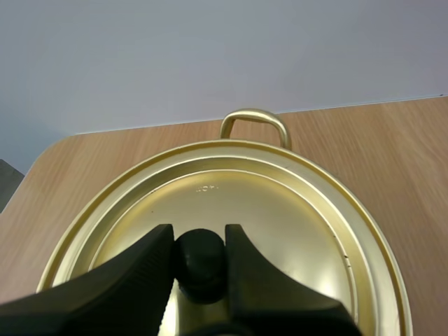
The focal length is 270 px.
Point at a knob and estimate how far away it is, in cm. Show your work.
Location: (201, 270)
Endpoints: (199, 229), (199, 304)
Apparent size = 304 - 229 = 75 px
True size ≈ 3.0 cm
Distance from the camera = focal length · true size / apparent size = 270 · 3.0 / 75 = 10.8 cm
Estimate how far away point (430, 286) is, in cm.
18.2
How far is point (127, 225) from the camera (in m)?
0.166
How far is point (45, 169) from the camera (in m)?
0.334
